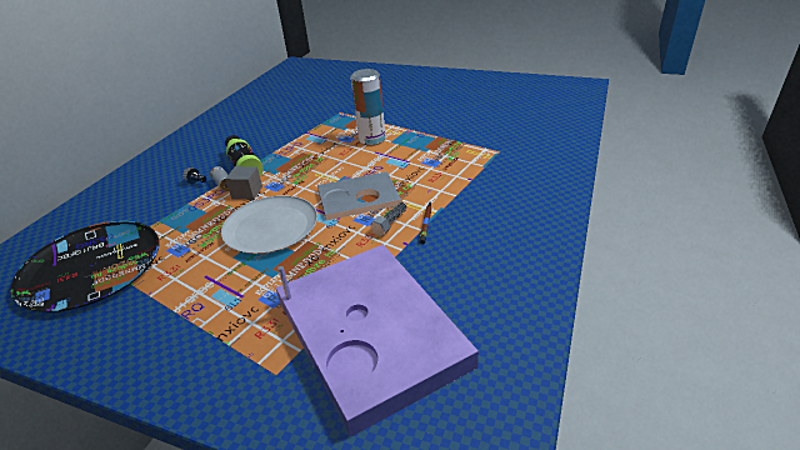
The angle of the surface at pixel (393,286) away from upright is 90°.
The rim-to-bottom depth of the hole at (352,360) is 0.3 in.
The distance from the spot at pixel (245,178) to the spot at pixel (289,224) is 4.7 in.
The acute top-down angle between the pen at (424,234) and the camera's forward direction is 12°.
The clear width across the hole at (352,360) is 2.1 in.
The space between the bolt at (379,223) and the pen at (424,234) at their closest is 1.1 in.
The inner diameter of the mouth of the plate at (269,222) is 5.6 in.
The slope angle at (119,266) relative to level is 0°.
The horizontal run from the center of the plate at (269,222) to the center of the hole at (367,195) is 6.2 in.
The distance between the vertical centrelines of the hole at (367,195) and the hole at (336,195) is 2.0 in.
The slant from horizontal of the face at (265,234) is 0°.
